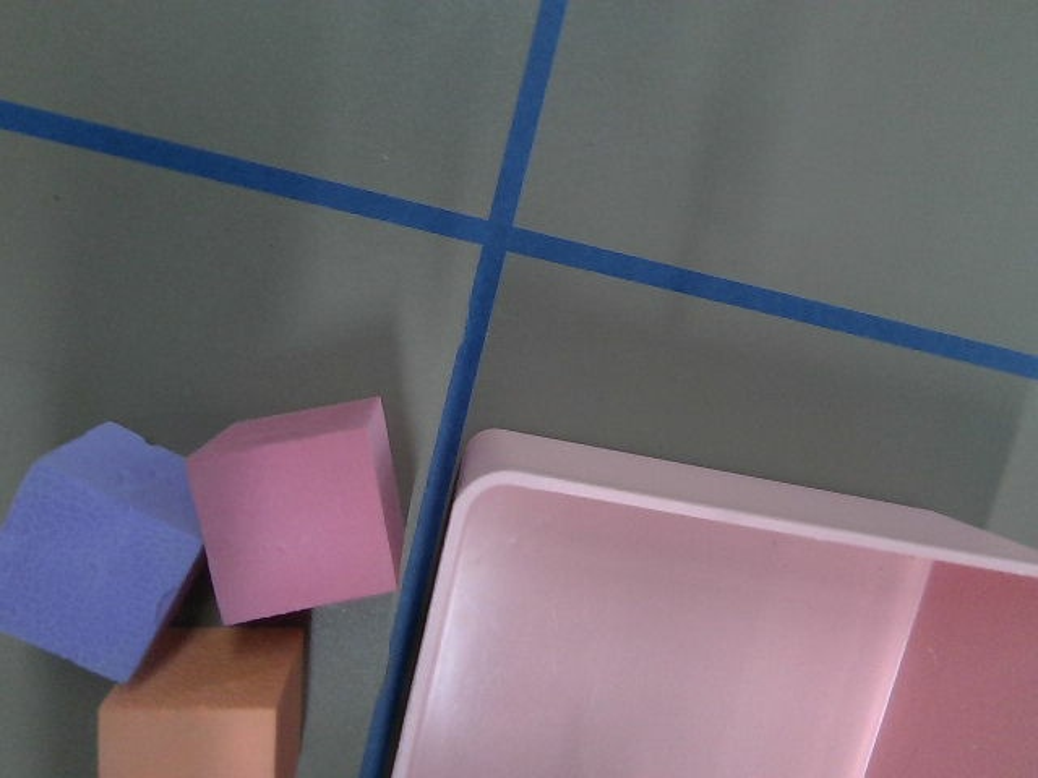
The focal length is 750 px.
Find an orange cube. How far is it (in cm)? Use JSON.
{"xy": [211, 709], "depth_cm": 26.1}
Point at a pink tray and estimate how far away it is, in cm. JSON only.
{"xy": [643, 616], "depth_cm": 33.2}
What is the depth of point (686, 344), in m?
0.316
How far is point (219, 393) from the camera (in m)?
0.299
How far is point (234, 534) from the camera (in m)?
0.249
